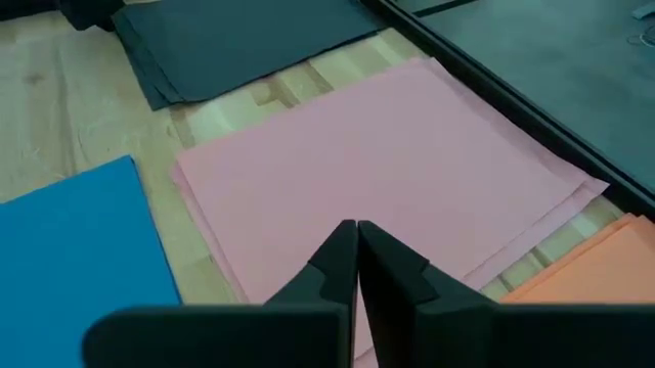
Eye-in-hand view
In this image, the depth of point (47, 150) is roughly 32.3 cm.
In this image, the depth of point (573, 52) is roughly 163.4 cm.
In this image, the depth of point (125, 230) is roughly 27.5 cm.
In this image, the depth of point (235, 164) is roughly 31.6 cm.
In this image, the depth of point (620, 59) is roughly 159.7 cm.
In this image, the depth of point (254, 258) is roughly 26.4 cm.
